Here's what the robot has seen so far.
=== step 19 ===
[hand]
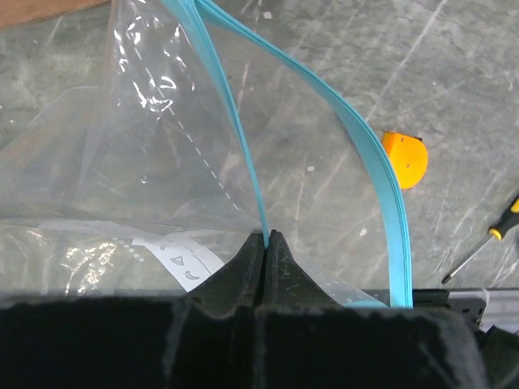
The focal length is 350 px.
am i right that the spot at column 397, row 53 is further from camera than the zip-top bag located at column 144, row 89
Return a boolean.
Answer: True
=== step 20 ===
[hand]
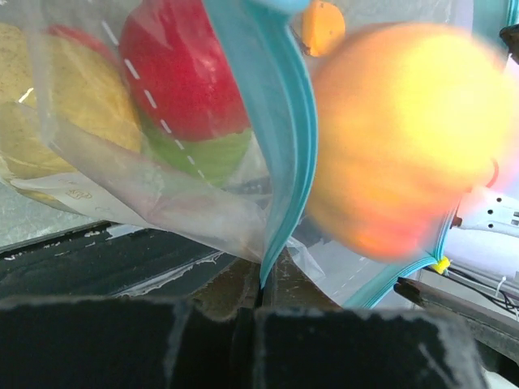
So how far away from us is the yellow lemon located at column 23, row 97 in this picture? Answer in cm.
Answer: 18.6 centimeters
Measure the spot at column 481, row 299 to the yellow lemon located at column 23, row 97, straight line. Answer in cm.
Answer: 86.7 centimeters
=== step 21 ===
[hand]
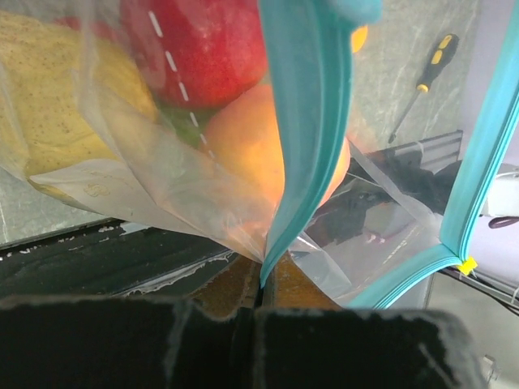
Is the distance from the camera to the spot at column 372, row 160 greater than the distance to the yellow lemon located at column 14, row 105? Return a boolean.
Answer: True
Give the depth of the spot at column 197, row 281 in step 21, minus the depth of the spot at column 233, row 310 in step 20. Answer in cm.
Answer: 28.7 centimeters
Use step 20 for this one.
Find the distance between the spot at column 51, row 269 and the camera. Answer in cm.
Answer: 27.5 centimeters
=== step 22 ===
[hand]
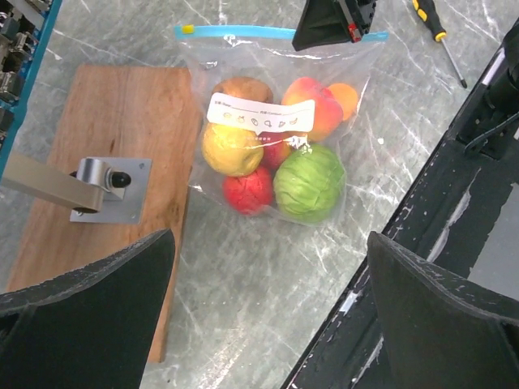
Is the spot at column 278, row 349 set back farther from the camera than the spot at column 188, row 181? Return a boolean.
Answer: False
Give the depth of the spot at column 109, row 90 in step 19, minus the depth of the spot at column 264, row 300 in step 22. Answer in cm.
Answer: -18.4 centimeters
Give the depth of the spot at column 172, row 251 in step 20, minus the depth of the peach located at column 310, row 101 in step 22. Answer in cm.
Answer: -7.5 centimeters
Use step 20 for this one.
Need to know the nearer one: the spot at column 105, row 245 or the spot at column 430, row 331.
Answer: The spot at column 430, row 331
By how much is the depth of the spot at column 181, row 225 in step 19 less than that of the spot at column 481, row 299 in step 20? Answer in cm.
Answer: 41.3 centimeters
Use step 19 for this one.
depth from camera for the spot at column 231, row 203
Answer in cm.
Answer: 32.7 centimeters
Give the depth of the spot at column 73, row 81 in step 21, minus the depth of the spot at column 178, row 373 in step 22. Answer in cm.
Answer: -23.7 centimeters
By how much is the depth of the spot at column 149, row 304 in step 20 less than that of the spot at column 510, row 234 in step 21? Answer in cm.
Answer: 63.5 centimeters
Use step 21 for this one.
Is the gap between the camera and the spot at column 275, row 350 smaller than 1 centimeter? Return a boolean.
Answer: False
